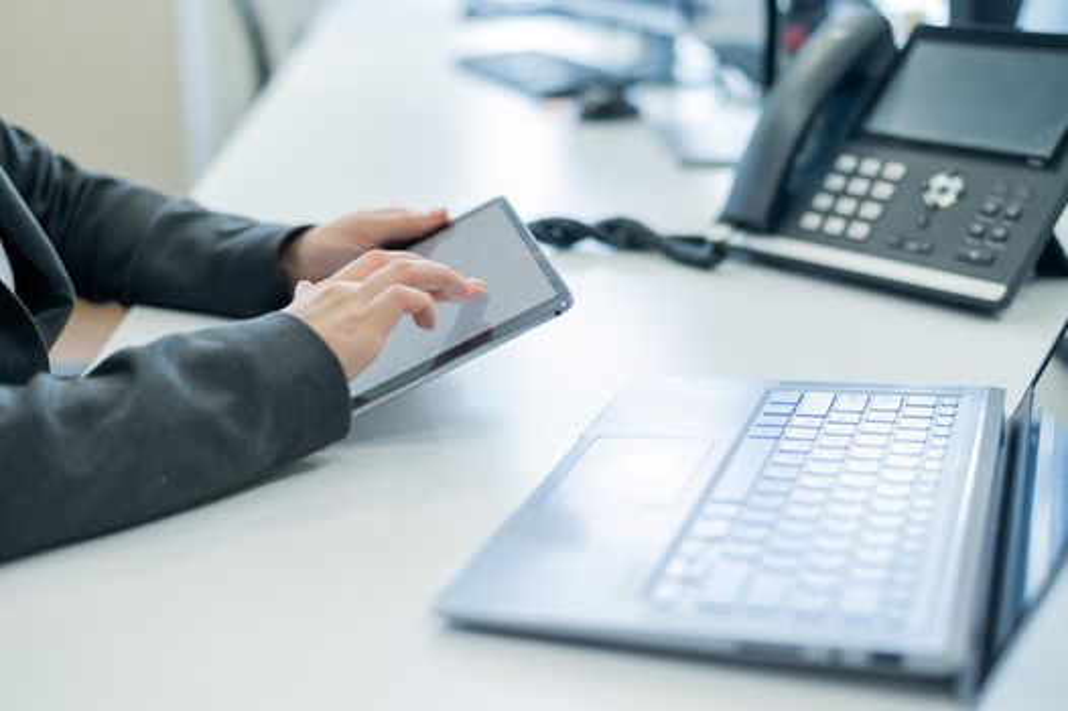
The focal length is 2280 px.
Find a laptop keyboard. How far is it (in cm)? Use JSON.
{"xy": [817, 512], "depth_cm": 125.2}
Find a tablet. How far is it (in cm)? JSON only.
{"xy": [474, 319], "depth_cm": 149.5}
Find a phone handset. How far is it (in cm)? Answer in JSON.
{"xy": [801, 108], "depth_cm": 187.1}
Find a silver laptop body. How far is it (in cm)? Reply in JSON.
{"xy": [760, 529], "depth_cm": 123.7}
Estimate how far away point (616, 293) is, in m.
1.78
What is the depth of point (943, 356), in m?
1.59
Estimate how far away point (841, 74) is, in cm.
188.1
